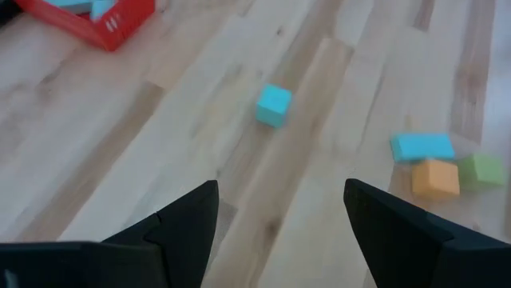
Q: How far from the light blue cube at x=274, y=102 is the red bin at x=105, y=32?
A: Best guess: 20.2 centimetres.
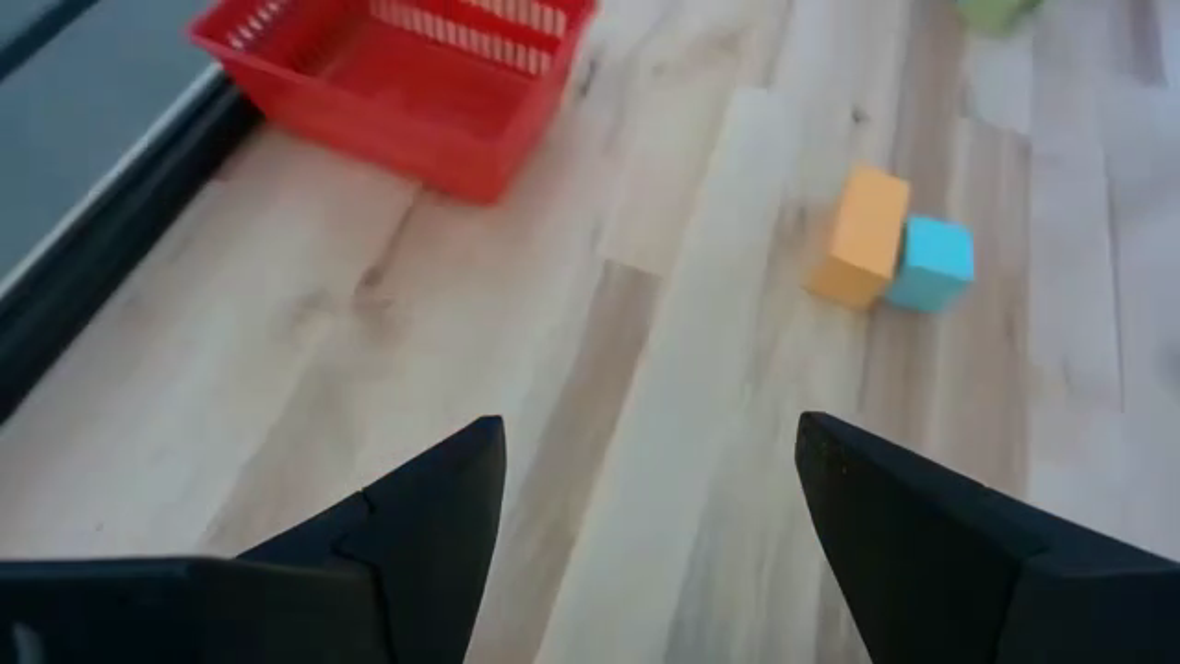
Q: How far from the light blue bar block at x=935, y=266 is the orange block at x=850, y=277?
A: Best guess: 3.6 centimetres.
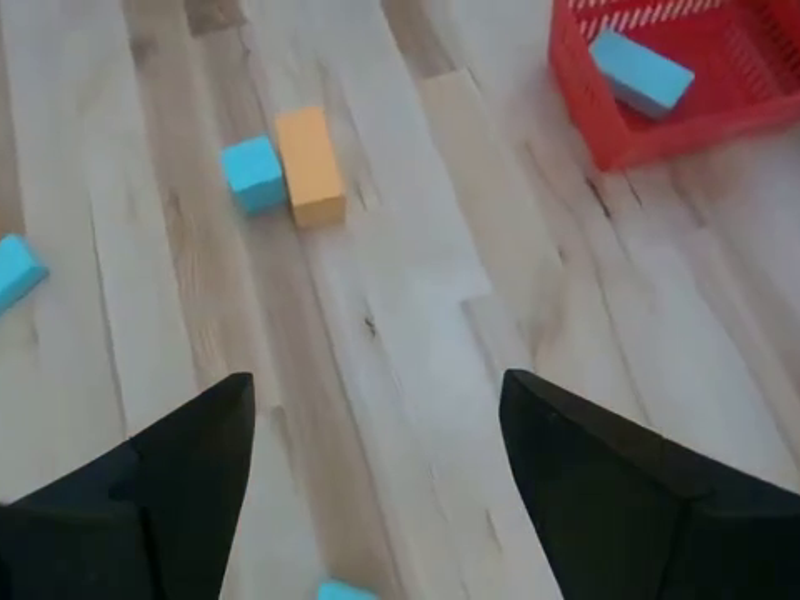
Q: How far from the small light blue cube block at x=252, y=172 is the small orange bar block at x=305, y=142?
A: Best guess: 3.5 centimetres.
